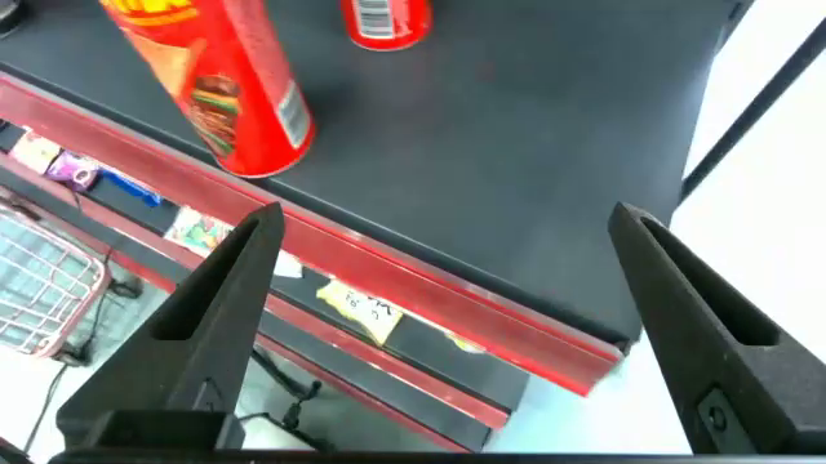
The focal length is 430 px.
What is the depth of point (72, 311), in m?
1.100
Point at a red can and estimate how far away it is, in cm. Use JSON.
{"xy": [204, 40], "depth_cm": 18.0}
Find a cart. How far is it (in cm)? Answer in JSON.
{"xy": [56, 277], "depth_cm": 122.1}
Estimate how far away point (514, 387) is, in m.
0.579
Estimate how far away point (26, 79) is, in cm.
32.0
